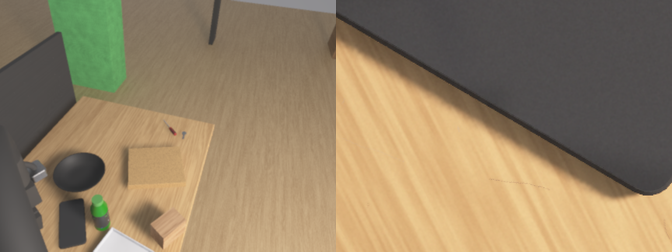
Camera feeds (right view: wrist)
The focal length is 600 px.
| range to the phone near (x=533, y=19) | 9 inches. |
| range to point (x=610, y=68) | 9 inches. |
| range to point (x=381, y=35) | 9 inches. |
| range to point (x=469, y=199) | 9 inches. |
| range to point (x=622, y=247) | 9 inches. |
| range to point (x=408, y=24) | 9 inches. |
